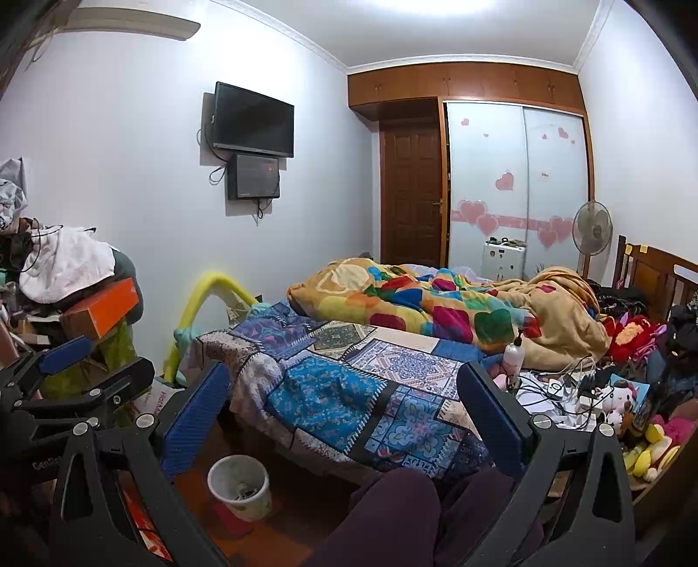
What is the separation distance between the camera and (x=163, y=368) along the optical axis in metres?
1.209

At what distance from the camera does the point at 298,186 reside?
2020 mm

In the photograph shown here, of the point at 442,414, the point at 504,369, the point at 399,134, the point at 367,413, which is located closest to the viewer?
the point at 442,414

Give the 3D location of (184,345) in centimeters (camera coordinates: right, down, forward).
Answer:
(-76.0, 27.4, 113.6)

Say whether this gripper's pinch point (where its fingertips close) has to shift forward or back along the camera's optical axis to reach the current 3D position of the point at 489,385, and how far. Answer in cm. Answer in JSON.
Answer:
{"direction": "back", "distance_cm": 2.7}

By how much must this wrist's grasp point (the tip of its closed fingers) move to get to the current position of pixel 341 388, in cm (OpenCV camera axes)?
(0.0, 20.8, 50.3)

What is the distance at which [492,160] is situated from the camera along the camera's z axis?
198.3 centimetres

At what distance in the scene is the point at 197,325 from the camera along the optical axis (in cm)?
138.7

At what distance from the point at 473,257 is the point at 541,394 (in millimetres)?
1945

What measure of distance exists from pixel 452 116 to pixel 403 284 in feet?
6.609

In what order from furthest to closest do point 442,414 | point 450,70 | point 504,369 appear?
point 450,70, point 504,369, point 442,414

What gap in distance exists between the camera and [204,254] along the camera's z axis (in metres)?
1.395

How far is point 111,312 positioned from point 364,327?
83.4 cm

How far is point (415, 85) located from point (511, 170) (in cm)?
127.0

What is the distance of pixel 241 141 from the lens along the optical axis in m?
1.354

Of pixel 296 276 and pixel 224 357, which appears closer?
pixel 224 357

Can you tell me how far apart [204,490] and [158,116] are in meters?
1.680

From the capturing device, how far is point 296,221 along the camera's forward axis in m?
2.080

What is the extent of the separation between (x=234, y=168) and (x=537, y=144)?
8.295ft

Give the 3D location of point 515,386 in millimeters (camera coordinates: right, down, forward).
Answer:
(526, 293, 649)

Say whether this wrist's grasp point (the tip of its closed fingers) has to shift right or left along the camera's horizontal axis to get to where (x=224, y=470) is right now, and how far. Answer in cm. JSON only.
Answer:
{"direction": "left", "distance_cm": 36.4}

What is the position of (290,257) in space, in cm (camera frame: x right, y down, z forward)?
(-39.1, -24.9, 207.9)

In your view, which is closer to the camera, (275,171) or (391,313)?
(391,313)

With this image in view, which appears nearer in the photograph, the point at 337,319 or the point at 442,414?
the point at 442,414

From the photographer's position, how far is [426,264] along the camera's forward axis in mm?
3166

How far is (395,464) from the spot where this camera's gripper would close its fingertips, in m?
0.512

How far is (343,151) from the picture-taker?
2.526 m
